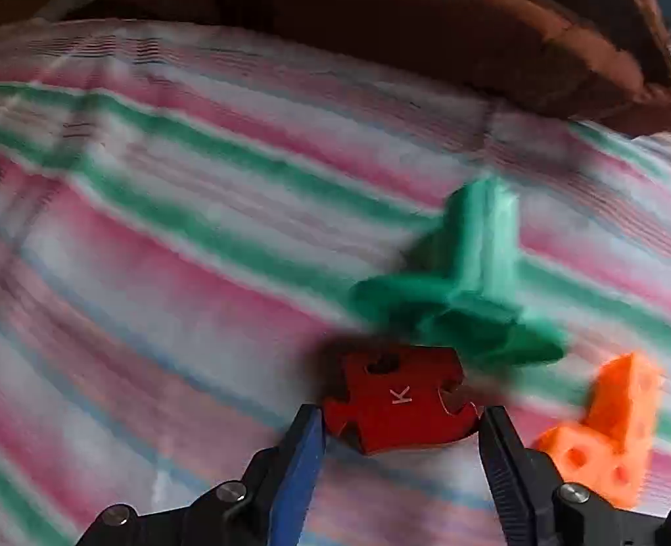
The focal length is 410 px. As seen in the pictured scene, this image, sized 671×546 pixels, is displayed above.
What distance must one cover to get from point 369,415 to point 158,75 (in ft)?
0.794

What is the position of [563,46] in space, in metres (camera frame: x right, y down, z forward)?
(0.115, -0.126, 0.166)

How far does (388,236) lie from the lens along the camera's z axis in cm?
16.4

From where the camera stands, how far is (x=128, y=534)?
6.0 centimetres

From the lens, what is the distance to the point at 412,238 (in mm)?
164

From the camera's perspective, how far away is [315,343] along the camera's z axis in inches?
5.49

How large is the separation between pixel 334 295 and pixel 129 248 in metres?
0.090

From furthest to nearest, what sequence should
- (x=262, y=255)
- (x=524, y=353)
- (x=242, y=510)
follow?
(x=262, y=255) > (x=524, y=353) > (x=242, y=510)

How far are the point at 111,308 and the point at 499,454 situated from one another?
0.145 metres

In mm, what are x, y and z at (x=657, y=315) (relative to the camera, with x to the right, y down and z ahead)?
(154, 18, 148)

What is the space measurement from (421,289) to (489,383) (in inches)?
1.94

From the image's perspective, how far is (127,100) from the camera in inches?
8.14

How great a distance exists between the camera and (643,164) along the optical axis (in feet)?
0.675

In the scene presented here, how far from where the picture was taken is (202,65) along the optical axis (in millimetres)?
229

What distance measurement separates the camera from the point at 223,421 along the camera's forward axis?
12.4 cm

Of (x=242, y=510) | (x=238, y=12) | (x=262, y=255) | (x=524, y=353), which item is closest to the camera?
(x=242, y=510)

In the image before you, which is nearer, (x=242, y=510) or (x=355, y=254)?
(x=242, y=510)

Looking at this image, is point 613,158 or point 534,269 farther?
point 613,158

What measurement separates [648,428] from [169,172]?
22.9 cm

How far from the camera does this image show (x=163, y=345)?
0.136 metres

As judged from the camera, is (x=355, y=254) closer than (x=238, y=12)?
Yes

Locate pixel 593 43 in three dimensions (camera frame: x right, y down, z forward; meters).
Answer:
(0.140, -0.138, 0.169)
